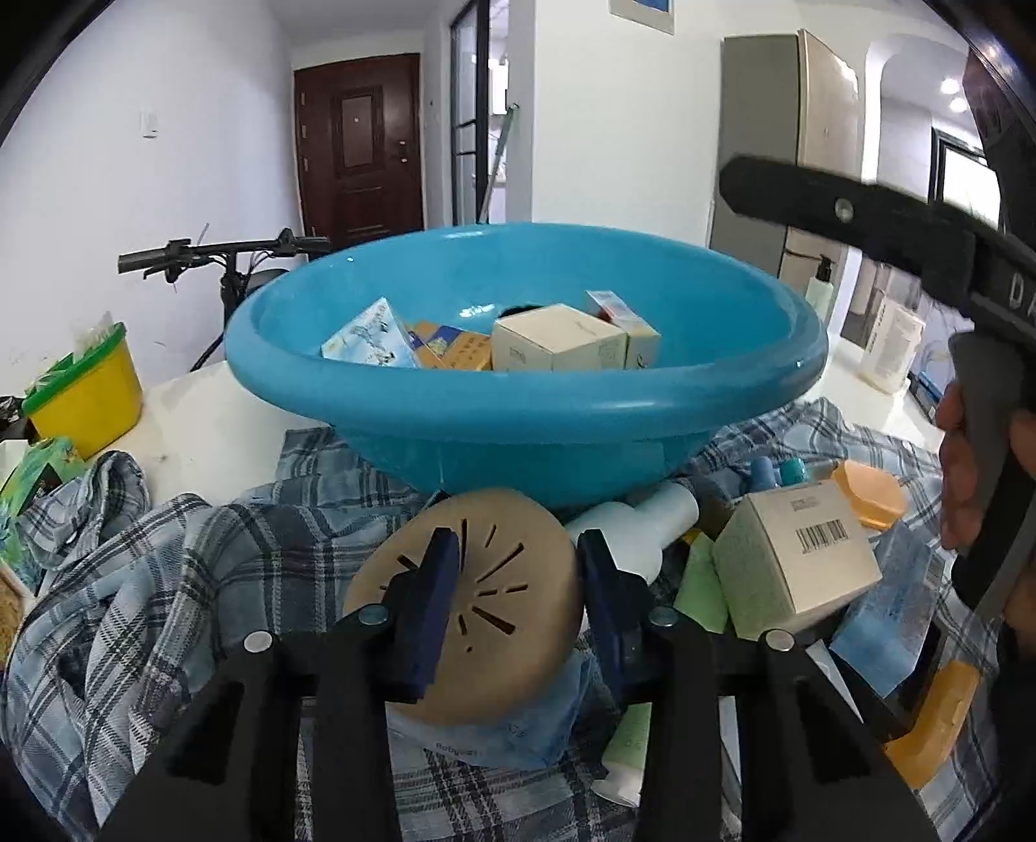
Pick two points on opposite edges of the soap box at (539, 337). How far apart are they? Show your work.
Real size ≈ 8.0 cm
Endpoints: (491, 338), (627, 337)
Apparent size = √((627 - 491)² + (338 - 337)²) = 136 px
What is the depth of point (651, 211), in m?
1.465
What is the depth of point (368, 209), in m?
3.248
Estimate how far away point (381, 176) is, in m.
3.078
